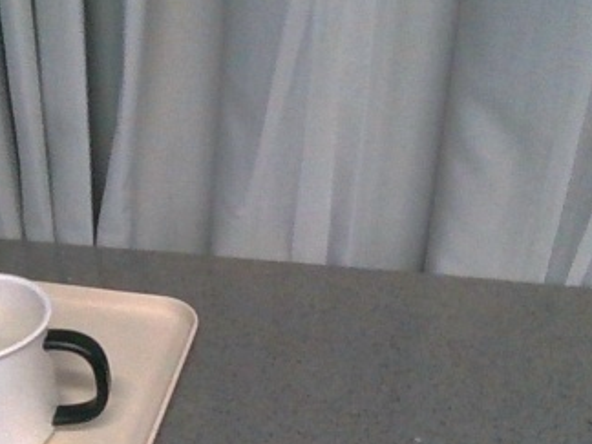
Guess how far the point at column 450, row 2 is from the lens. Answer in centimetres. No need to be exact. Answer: 57
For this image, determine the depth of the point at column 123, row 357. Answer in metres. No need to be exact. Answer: 0.51
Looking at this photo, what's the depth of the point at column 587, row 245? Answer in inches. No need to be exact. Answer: 24
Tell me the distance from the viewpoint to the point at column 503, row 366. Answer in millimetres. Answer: 533
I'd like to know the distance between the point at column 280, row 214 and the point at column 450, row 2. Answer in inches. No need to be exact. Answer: 8
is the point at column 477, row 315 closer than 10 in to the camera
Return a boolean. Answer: False
